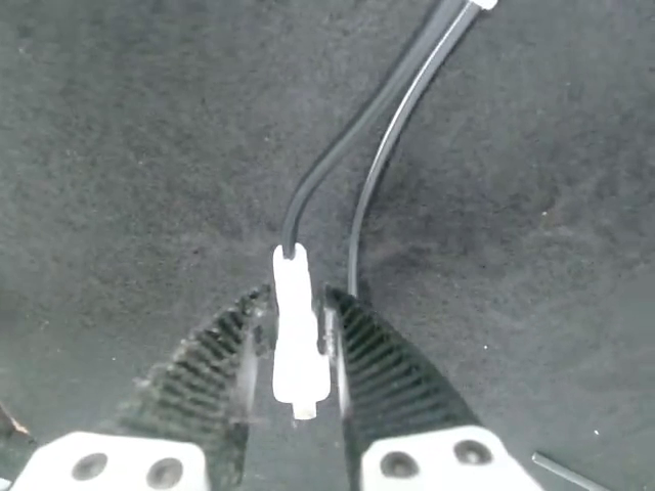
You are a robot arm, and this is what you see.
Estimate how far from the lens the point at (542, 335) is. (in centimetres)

17.8 cm.

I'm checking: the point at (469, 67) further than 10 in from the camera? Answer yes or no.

No.

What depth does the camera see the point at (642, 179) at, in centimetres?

14.4 cm.

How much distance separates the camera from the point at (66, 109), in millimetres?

139 mm.

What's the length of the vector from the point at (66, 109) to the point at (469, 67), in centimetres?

11.8 cm.

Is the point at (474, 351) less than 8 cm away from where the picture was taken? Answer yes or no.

No.

